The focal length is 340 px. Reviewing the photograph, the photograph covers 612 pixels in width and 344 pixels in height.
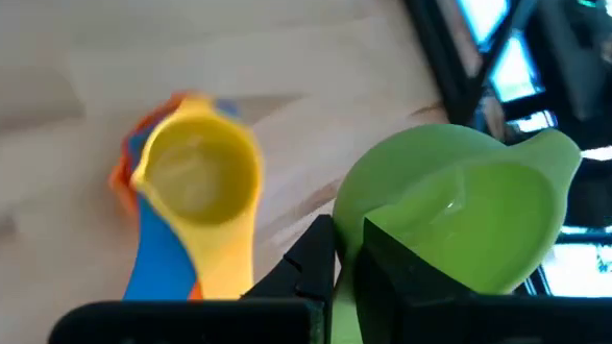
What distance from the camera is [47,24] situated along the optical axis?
0.22m

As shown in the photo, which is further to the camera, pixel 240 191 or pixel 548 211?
pixel 240 191

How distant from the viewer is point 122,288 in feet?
0.71

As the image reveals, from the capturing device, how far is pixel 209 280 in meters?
0.19

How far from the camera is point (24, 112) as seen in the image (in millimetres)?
204

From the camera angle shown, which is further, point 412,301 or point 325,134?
point 325,134

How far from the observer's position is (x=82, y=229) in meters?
0.21

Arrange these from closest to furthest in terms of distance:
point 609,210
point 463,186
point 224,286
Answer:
point 463,186 < point 224,286 < point 609,210

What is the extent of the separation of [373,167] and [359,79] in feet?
1.02

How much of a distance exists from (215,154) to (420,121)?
12.45 inches

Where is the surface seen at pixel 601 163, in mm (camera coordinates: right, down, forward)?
(343, -10, 384)

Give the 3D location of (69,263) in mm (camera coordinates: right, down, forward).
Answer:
(-143, 55, 204)

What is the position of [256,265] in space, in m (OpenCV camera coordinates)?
(-0.039, 0.075, 0.274)

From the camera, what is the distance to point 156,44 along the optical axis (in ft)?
0.85

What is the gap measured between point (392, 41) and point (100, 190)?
384 mm

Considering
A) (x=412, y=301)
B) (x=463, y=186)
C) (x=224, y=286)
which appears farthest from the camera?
(x=224, y=286)

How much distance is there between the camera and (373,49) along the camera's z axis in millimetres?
419

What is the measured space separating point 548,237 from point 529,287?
52.1cm

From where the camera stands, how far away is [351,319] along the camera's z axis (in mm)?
98

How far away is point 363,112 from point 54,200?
0.971ft

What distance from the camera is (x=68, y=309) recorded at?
20.0cm

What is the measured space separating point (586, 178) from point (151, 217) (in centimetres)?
45.5

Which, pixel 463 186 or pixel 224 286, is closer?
pixel 463 186
